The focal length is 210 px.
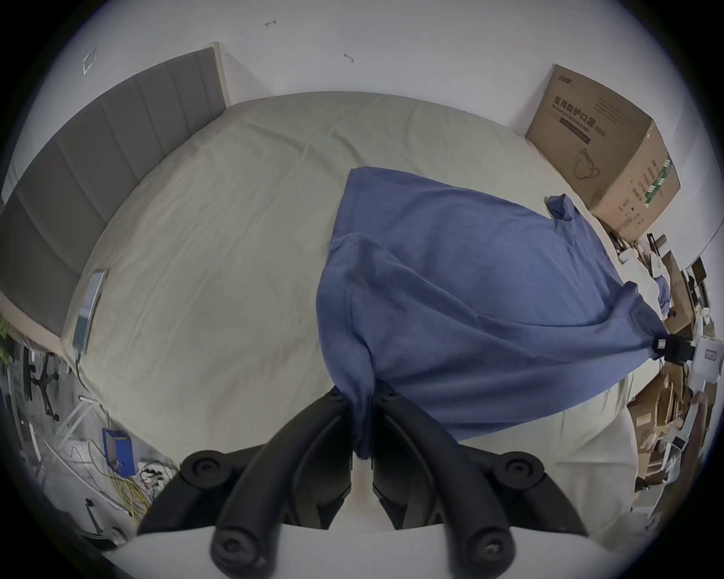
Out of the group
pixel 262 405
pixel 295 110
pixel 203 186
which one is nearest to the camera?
pixel 262 405

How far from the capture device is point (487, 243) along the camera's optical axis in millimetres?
246

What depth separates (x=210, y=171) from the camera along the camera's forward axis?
1.072ft

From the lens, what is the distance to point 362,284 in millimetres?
164

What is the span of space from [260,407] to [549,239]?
45.4 centimetres

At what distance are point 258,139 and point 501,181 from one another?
0.567 m

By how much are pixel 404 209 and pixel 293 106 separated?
658 millimetres

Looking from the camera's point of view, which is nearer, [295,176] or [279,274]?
[279,274]

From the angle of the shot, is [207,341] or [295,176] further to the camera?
[295,176]

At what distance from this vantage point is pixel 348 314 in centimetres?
14.7

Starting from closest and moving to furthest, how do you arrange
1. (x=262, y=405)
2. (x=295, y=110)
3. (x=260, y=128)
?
(x=262, y=405), (x=260, y=128), (x=295, y=110)

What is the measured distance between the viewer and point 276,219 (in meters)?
0.264

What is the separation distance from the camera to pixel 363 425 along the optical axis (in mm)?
86

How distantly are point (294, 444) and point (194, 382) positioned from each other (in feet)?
0.628

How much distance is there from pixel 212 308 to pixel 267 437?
0.485 ft

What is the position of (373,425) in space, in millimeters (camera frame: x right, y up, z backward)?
(5, -60, -83)

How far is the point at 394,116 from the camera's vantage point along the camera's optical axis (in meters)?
0.492

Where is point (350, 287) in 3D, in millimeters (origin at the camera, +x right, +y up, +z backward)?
(-9, 2, -159)

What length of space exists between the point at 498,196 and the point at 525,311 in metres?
0.257

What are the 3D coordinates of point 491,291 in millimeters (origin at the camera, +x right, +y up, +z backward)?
(142, -1, -210)

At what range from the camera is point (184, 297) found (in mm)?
204

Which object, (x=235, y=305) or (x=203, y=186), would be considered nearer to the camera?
(x=235, y=305)

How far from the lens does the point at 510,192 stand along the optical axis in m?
0.353
